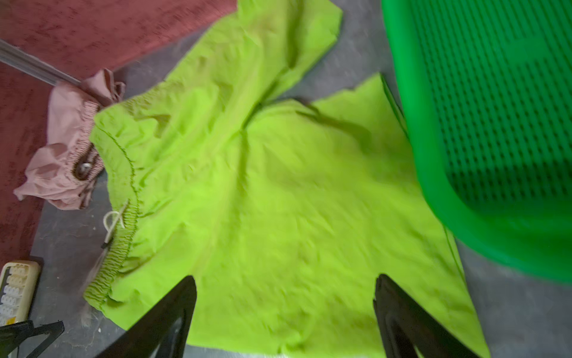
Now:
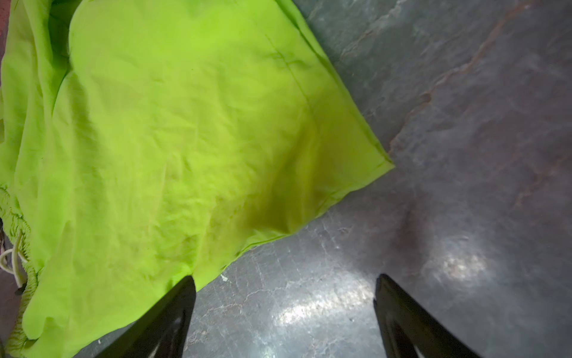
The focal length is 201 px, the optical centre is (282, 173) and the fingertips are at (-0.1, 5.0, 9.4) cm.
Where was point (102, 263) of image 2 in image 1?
[222, 289]
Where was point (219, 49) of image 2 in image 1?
[377, 199]
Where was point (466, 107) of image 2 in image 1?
out of view
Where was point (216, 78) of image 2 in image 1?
[367, 217]
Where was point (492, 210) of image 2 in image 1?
out of view
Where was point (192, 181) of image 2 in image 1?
[317, 271]
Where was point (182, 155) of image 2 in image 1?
[316, 248]
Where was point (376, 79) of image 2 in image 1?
[489, 302]
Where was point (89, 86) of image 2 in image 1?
[256, 149]
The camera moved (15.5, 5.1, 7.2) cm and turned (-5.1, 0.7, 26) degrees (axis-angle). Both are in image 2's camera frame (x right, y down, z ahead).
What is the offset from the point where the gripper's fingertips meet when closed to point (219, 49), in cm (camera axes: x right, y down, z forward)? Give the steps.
In image 1: (377, 199)
Lens distortion: small
Without the rotation = (377, 199) rotated by (5.1, -0.7, -26) degrees = (372, 138)
Shift in x = 372 - 219 = 153 px
Pixels from centre = 372 - 282 = 90 px
Depth = (focal length × move right - pixels from centre × move ahead) / shift = (201 × 15.5 - 90 × 7.2) / 153 = (3115.5 - 648) / 153 = 2467.5 / 153 = 16.1 cm
Right of the camera ≈ -5.1 cm
Down from the camera ≈ -9.3 cm
From the fingertips = (right, down, depth) - fingertips = (-5.1, -9.3, 16.1) - (-0.1, 5.0, 9.4) = (-5.0, -14.3, 6.7) cm
Between the fingers? no
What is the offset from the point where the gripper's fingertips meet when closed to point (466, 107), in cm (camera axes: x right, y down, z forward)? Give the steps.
In image 1: out of view, so can't triangulate
Depth by eye ≈ 10.0 cm
Right of the camera ≈ 9.2 cm
Down from the camera ≈ -3.1 cm
From the fingertips = (right, down, depth) - fingertips = (9.2, -3.1, 10.0) - (-0.1, 5.0, 9.4) = (9.3, -8.1, 0.6) cm
Between the fingers? no
